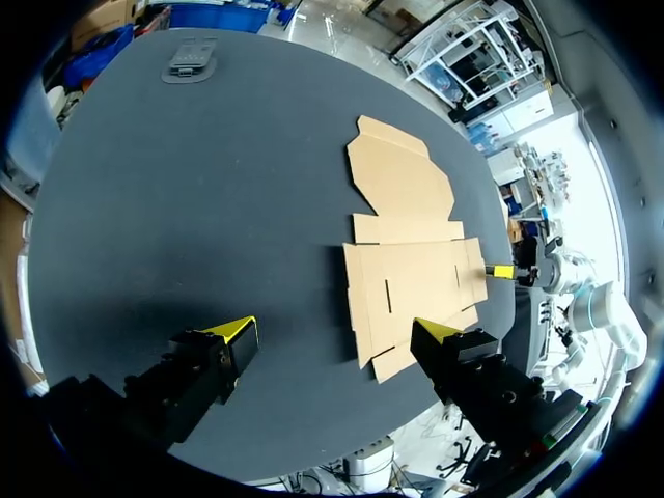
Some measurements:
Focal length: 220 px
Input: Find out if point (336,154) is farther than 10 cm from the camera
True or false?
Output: True.
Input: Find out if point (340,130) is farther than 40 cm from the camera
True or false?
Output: False.
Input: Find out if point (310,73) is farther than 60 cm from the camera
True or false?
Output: False.
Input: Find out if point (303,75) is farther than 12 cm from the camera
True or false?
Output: True.
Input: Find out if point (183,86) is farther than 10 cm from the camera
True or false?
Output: True.
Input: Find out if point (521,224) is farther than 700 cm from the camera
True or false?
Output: False.
